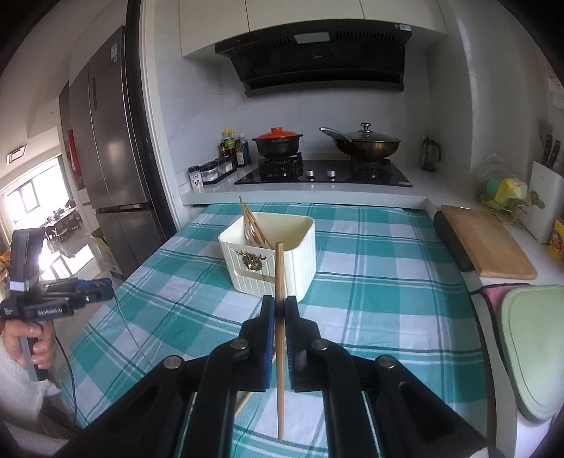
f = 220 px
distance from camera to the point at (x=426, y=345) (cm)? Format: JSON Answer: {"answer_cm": 27.1}
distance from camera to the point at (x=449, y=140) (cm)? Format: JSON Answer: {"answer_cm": 69.1}
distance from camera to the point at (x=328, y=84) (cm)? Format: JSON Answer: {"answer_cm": 90.3}
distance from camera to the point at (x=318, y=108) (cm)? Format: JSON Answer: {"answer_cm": 106.2}
